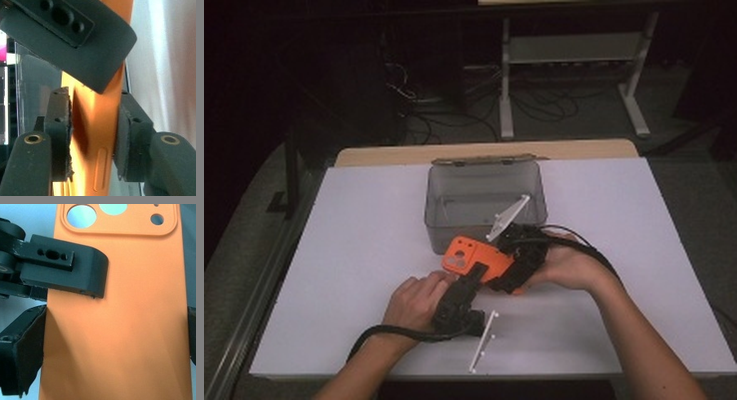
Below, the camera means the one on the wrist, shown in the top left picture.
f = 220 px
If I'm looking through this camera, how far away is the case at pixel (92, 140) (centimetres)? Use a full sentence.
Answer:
The case at pixel (92, 140) sits 8.6 centimetres from the camera.
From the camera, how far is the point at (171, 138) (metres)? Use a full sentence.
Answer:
Looking through the camera, the point at (171, 138) is about 0.077 metres away.
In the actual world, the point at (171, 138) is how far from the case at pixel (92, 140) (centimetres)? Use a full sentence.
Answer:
The actual distance between the point at (171, 138) and the case at pixel (92, 140) is close to 2.8 centimetres.
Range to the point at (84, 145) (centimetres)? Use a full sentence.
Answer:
The point at (84, 145) lies at roughly 8.8 centimetres from the camera.
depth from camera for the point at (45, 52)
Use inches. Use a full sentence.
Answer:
From where the picture was taken, the point at (45, 52) is about 2.4 inches away.
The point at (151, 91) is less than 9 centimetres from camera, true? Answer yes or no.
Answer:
No
